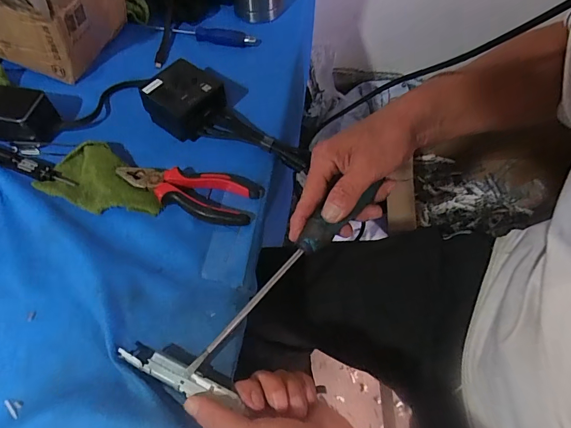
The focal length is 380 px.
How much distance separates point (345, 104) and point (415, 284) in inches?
26.49

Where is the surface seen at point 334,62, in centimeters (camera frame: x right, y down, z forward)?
(11.9, -37.3, 94.1)

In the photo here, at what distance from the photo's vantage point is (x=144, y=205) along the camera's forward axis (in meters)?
0.392

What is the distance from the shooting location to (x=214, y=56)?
0.581 metres

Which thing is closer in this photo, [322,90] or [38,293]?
[38,293]

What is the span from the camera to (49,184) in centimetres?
40.8

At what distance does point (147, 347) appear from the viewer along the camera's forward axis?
1.085 feet

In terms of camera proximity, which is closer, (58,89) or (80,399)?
(80,399)

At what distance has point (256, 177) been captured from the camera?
43.6 cm

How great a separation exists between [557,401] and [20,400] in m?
0.438

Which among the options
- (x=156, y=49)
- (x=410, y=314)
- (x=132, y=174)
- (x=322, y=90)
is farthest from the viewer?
(x=322, y=90)

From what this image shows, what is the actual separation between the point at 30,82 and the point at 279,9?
378 millimetres

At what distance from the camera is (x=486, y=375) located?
1.225 feet

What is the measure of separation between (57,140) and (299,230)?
0.331 m

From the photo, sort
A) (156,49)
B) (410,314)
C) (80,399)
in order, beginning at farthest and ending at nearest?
(156,49) → (410,314) → (80,399)

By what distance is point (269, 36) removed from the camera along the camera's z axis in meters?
0.604

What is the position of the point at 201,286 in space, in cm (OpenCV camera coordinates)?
(-8.2, 7.1, 35.9)

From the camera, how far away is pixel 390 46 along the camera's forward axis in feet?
3.029

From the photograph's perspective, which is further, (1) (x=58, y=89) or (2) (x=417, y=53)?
(2) (x=417, y=53)

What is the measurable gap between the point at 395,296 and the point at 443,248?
0.081 m

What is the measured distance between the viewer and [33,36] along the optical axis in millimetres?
439

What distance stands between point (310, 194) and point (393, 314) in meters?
0.217

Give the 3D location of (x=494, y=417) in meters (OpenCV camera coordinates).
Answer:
(0.189, 0.186, 0.361)
